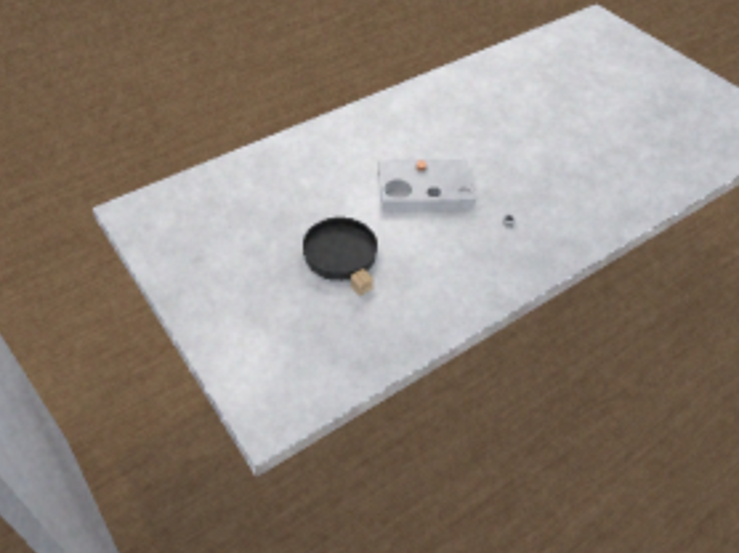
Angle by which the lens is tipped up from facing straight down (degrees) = 40
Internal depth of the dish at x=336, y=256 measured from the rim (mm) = 17
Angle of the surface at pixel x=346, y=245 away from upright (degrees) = 90
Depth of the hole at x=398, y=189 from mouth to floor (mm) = 20
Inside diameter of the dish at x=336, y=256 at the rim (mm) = 116
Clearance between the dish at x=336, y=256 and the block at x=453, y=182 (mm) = 59
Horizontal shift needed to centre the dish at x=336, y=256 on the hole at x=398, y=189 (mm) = 158
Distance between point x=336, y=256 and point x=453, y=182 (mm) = 252
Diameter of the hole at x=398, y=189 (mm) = 47
